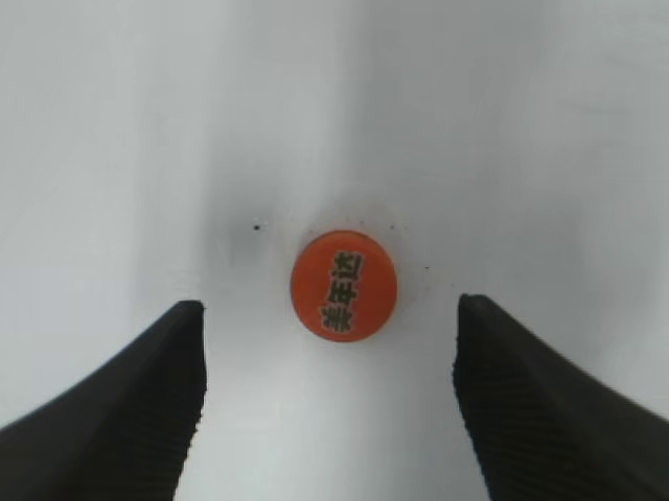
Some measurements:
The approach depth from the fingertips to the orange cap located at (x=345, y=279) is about 0.4 inches.
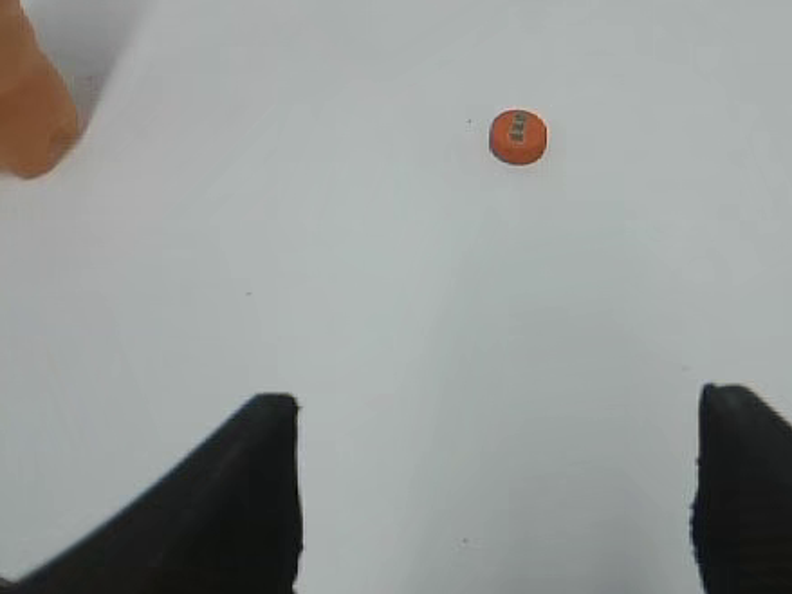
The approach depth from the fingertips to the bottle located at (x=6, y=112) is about 11.6 inches.
